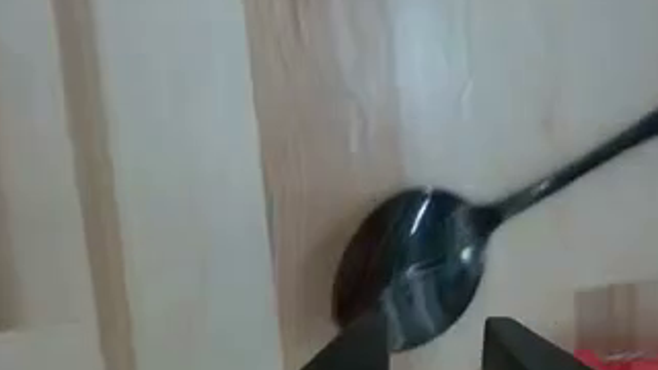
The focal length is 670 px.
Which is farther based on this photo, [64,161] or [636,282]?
[636,282]

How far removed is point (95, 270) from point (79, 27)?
0.057m

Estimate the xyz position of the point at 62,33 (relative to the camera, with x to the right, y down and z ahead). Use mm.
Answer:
(-61, -34, 160)

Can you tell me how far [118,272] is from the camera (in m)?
0.163

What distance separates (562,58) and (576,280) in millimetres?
66

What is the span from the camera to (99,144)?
0.162 m

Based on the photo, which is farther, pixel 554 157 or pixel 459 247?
pixel 554 157

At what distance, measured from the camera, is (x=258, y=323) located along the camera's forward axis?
0.171 m

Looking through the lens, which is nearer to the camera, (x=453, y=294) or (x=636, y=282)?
(x=453, y=294)

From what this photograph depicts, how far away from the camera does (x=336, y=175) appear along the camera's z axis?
176 millimetres

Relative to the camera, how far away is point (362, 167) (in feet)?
0.584

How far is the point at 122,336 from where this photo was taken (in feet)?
0.535

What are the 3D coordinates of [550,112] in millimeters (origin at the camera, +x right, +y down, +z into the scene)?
(64, -21, 192)

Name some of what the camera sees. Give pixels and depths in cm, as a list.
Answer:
- black spoon (426, 257): 16.6 cm

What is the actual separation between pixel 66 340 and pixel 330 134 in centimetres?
8.1

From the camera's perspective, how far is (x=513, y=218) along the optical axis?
0.619 feet

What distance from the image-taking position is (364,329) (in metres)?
0.097
